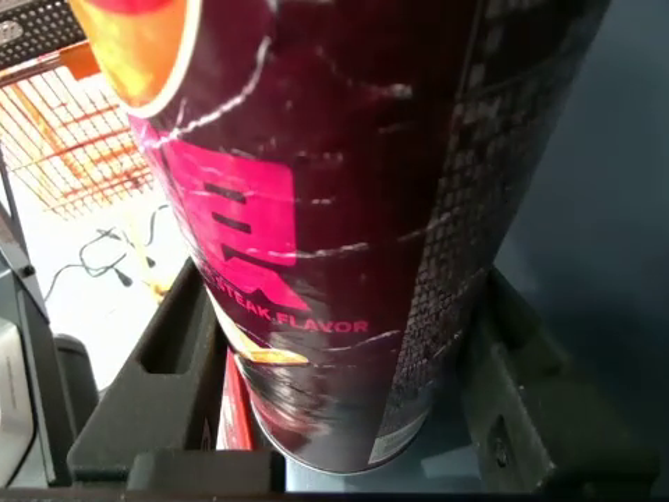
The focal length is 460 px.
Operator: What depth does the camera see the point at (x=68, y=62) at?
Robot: Depth: 553 mm.
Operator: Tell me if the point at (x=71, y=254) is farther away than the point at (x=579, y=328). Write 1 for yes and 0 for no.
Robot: 1
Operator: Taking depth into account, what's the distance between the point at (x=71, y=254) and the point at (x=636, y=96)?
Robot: Best guess: 1394 mm.
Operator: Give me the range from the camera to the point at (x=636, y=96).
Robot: The depth is 239 mm.
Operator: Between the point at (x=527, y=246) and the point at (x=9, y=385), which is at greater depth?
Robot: I think the point at (x=9, y=385).
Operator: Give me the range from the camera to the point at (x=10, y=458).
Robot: Maybe 264 mm.
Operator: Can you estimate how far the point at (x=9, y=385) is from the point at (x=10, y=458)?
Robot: About 45 mm apart.
